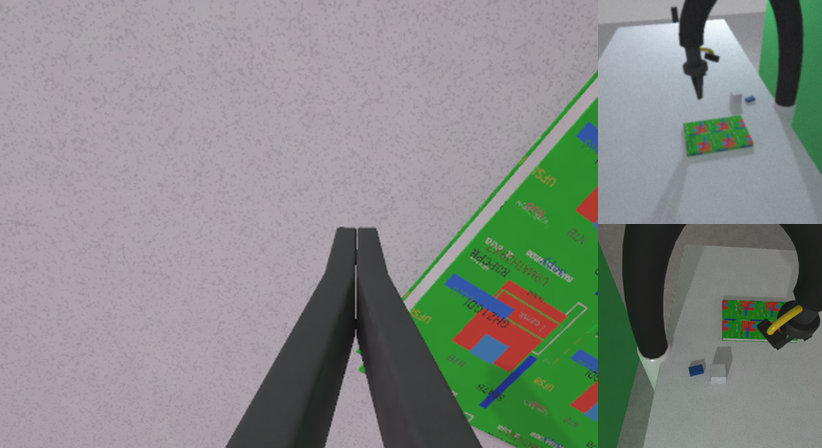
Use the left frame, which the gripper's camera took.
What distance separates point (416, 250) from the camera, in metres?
0.216
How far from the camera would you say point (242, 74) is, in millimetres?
185
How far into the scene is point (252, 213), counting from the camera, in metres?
0.210
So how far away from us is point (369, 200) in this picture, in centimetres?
20.6
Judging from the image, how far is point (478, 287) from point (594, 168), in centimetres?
6.8
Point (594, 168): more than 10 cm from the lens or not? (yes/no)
Yes
